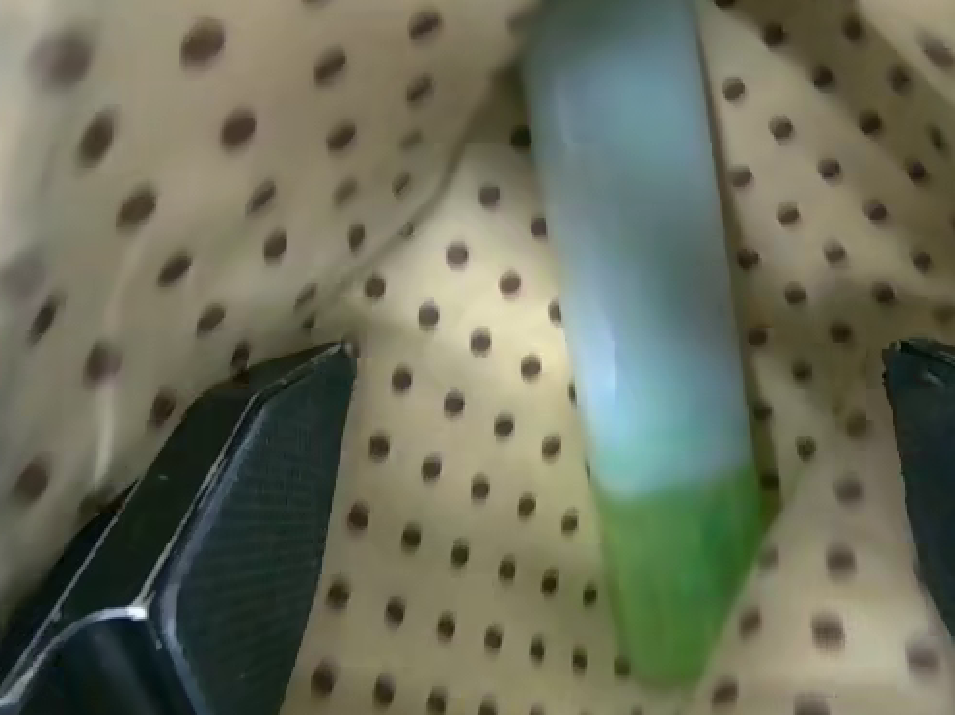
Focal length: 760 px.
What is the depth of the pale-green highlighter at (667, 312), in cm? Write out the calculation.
Real span ≈ 2.6 cm
Edge pixels: (566, 328), (733, 302)
Span in pixels = √((733 - 566)² + (328 - 302)²) = 169 px
Depth = focal length × real span / span in pixels = 760 × 2.6 / 169 = 11.7 cm
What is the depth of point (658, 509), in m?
0.115
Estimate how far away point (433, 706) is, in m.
0.119
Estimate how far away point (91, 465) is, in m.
0.072
